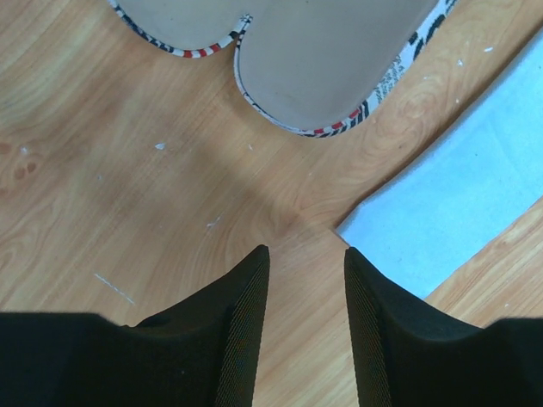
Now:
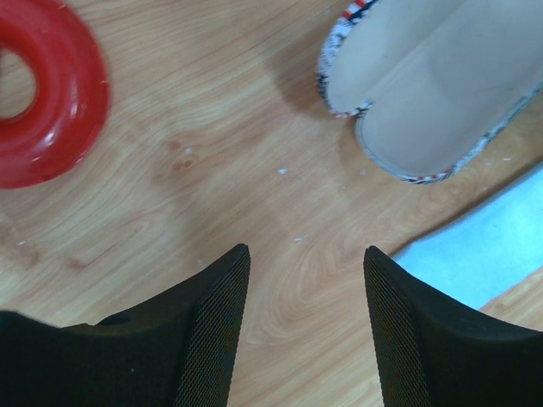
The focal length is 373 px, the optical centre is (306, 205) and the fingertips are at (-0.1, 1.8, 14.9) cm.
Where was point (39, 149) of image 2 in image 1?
out of view
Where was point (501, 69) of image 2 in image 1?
out of view
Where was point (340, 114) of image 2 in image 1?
[198, 51]
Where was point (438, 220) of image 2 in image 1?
[399, 159]
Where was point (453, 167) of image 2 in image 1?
[363, 105]
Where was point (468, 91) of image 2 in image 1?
out of view
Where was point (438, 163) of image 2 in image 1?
[344, 103]
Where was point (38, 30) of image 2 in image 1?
out of view
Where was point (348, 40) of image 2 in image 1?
out of view
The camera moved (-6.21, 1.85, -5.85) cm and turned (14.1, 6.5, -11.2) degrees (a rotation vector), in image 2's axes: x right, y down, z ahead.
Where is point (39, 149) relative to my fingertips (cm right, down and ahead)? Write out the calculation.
Match in image 1: out of view, so can't triangulate
Estimated depth ≈ 16.4 cm
Right of the camera ≈ -11.9 cm
Down from the camera ≈ -2.5 cm
Offset = (right, down, depth) - fingertips = (-11.9, -2.5, 16.4) - (-0.1, 1.8, 14.9) = (-11.8, -4.3, 1.5) cm
If I closed now, would that point be between the fingertips? no
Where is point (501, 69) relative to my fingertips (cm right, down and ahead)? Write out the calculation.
Match in image 1: out of view, so can't triangulate
Estimated depth ≈ 20.8 cm
Right of the camera ≈ 11.0 cm
Down from the camera ≈ -7.7 cm
Offset = (right, down, depth) - fingertips = (11.0, -7.7, 20.8) - (-0.1, 1.8, 14.9) = (11.1, -9.5, 5.9) cm
If I closed now, would that point be between the fingertips? no
